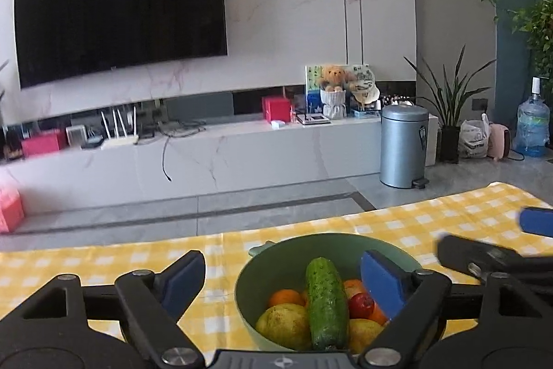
**Question:** The grey bin length (metres)? Answer in a sentence.
**Answer:** Judging from the image, the grey bin is about 0.420 m long.

**Question:** What's the distance to the cucumber from the camera position (metres)? Tell me briefly.
**Answer:** From the lens, the cucumber is about 0.287 m away.

**Question:** Depth check: which is nearer the camera, the green bowl or the grey bin? Answer in a sentence.
**Answer:** Between the green bowl and the grey bin, the one that comes first in depth is the green bowl.

